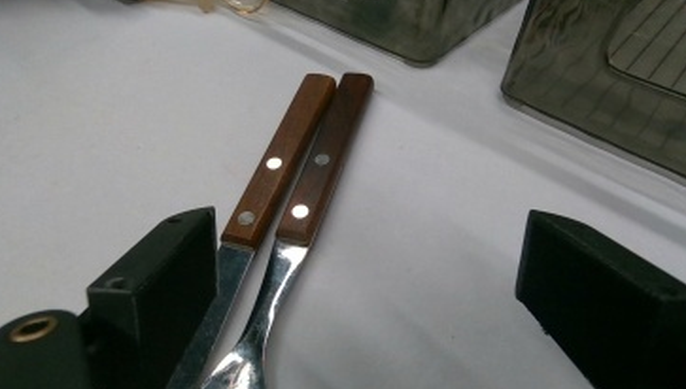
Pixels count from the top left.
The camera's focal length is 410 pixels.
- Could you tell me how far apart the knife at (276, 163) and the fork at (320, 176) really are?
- approximately 19 millimeters
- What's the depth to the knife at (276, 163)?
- approximately 163 millimeters
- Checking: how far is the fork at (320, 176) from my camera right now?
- approximately 157 millimeters
